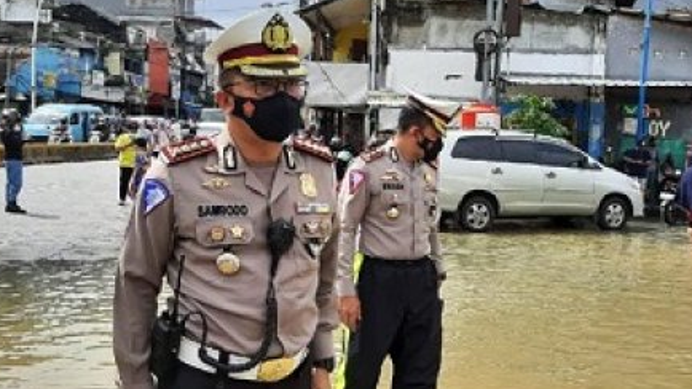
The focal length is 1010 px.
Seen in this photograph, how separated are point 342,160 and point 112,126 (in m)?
26.0

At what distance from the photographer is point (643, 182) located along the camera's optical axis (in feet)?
75.6

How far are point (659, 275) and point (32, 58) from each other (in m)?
37.3

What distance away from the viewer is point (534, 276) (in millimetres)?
12075

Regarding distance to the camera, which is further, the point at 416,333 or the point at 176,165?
the point at 416,333

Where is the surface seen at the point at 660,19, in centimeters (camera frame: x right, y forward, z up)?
(821, 2595, 455)

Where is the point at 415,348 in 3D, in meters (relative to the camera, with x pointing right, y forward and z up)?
(0.33, 4.84, -0.74)

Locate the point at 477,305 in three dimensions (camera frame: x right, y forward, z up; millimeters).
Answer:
(1287, 9829, -1085)

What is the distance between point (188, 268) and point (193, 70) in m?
75.4

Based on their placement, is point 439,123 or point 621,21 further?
point 621,21

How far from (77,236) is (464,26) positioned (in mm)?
15695

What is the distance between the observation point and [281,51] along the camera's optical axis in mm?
2858

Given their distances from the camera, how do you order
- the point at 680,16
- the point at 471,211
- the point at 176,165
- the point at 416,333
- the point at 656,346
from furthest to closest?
the point at 680,16 > the point at 471,211 > the point at 656,346 > the point at 416,333 > the point at 176,165

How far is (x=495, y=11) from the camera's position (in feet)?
76.1

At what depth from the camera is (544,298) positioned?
10372 millimetres

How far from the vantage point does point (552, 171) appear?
17740 millimetres

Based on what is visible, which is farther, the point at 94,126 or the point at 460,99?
the point at 94,126

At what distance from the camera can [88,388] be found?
6.36 metres

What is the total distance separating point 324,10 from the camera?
103ft

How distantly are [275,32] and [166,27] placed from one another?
239 feet

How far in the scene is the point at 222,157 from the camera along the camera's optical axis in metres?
2.82

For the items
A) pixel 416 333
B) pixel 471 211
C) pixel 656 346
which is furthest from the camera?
pixel 471 211

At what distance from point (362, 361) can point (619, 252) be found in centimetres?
1116
